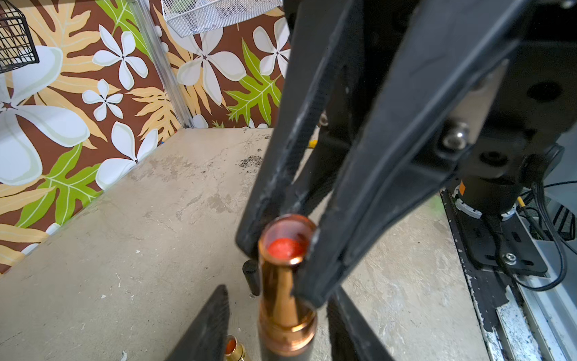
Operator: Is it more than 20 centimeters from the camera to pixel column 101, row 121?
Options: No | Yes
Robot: Yes
